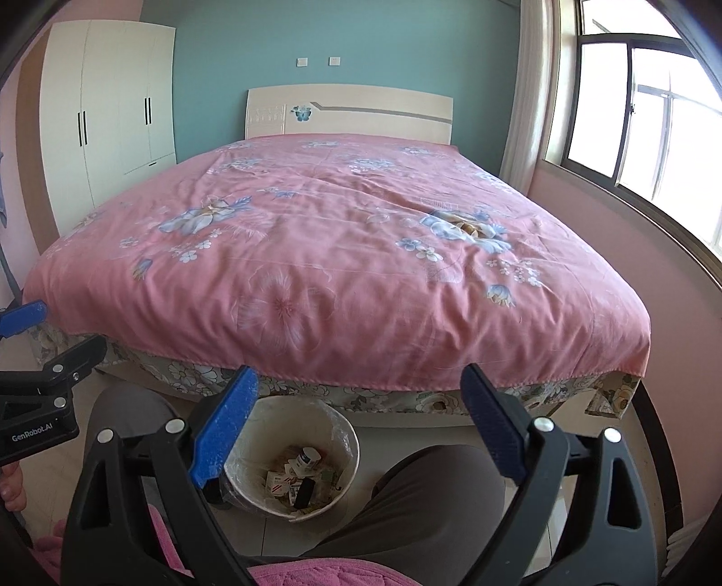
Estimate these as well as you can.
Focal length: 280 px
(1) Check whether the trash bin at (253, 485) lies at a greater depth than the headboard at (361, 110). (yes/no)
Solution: No.
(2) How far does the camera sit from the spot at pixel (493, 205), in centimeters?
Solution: Approximately 75.4cm.
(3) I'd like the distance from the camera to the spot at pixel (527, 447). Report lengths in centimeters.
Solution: It's about 6.3cm away.
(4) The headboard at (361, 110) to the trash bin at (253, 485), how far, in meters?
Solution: It's about 2.452m.
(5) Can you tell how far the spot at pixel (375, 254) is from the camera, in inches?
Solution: That's 17.4in.
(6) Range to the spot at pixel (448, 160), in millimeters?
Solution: The depth is 1454mm.
